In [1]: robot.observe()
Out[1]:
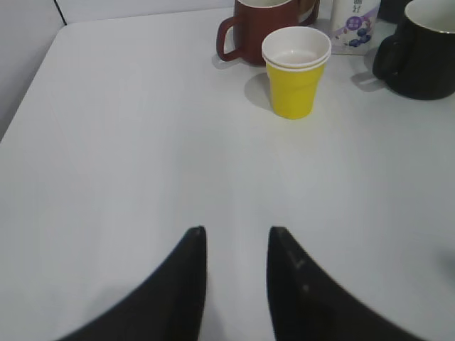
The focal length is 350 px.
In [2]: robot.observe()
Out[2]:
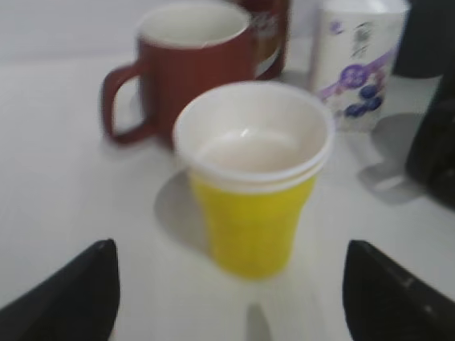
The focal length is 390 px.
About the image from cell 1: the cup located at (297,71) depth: 349 mm
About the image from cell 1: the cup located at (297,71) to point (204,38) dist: 242 mm
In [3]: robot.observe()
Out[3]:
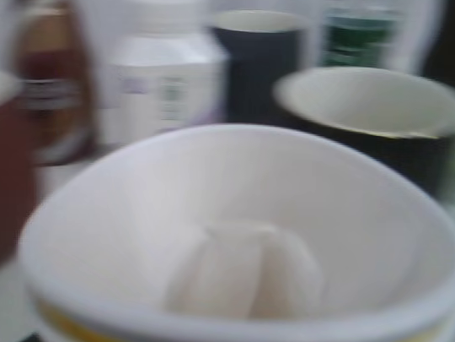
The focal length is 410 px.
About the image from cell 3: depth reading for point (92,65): 293 mm
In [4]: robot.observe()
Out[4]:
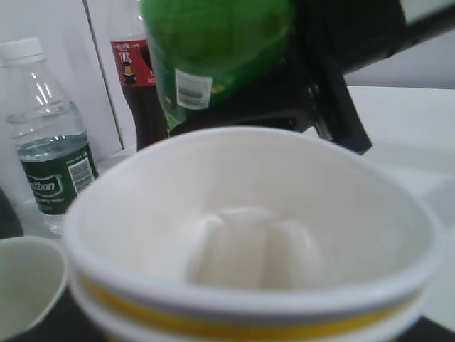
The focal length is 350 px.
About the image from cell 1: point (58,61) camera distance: 531 mm
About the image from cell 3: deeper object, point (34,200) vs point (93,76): point (93,76)
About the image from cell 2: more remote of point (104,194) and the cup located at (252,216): point (104,194)
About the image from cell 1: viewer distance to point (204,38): 544 mm
